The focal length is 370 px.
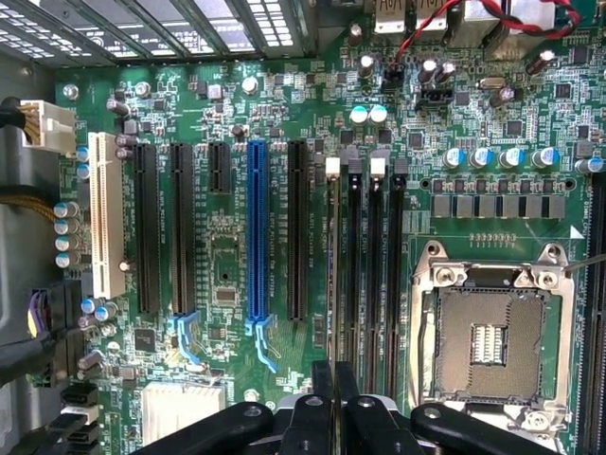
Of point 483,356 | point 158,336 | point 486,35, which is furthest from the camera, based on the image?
point 158,336

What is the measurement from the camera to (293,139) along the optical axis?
0.18 m

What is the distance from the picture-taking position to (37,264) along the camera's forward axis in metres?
0.20

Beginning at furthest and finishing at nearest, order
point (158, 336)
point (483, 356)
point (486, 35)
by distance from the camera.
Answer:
point (158, 336)
point (483, 356)
point (486, 35)

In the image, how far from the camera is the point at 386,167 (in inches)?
7.18

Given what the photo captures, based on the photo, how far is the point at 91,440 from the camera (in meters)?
0.21

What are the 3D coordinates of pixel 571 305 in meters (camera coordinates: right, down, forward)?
(0.131, 0.036, 0.179)

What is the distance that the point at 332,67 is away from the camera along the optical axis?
186 millimetres

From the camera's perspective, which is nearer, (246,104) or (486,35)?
(486,35)

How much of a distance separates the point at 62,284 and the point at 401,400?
0.19 m

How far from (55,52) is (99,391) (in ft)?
0.61

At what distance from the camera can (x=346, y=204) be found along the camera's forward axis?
18.9cm

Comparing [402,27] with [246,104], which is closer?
[402,27]

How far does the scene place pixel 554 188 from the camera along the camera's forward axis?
0.18 meters

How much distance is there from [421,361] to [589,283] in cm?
8.8

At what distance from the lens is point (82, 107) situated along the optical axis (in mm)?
203

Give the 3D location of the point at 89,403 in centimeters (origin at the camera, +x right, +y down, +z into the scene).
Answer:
(-12.1, 9.8, 21.0)

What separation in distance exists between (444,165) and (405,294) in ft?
0.22

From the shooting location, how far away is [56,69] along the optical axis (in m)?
0.20

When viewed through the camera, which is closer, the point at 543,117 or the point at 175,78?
the point at 543,117

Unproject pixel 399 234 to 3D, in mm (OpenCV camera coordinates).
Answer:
(48, 1, 185)

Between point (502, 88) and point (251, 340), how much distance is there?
17.5cm

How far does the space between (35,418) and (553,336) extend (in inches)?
11.08
